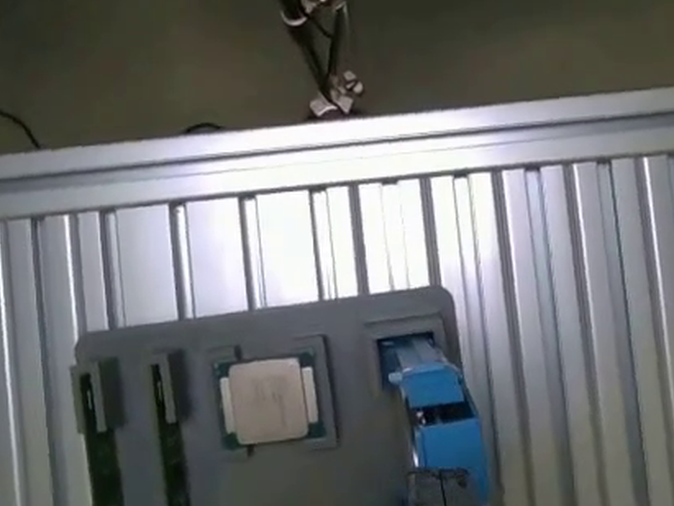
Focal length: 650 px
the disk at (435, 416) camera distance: 19.5cm
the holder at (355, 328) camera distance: 34.6cm
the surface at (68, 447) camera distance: 36.5cm
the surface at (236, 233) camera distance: 36.2cm
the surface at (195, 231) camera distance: 36.3cm
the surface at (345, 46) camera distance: 119.7cm
